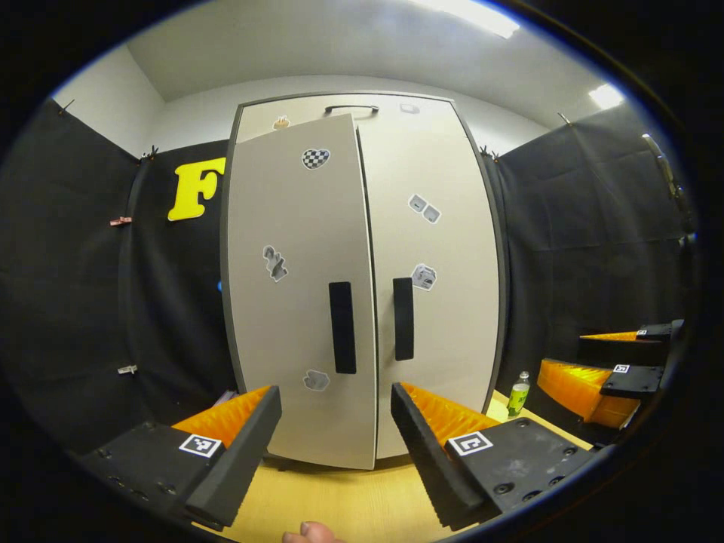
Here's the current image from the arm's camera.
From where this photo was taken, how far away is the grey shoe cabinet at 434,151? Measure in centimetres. 38.7
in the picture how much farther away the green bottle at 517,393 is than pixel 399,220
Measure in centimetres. 17.2
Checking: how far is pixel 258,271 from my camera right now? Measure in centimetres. 37.1
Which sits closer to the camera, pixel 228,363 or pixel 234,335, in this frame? pixel 234,335
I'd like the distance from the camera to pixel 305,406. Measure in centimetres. 36.4
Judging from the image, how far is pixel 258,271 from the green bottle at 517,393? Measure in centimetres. 81.1
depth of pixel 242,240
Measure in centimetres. 37.6
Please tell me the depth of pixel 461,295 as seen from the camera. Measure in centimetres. 37.6
